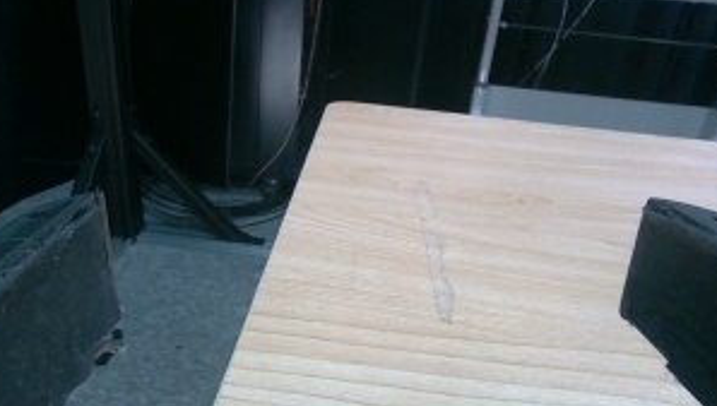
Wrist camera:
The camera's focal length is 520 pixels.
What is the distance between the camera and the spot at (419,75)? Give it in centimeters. 186.3 centimeters
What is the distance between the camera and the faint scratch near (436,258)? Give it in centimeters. 27.1 centimeters
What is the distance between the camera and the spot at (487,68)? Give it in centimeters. 166.9 centimeters
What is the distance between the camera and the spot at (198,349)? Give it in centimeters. 109.5 centimeters
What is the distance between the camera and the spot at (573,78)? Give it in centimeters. 190.1 centimeters
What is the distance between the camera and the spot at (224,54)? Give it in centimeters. 144.2 centimeters
